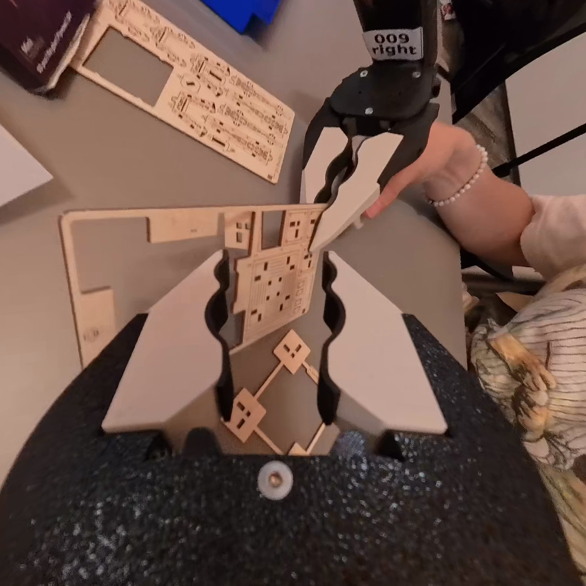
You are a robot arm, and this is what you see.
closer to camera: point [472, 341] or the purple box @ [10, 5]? the purple box @ [10, 5]
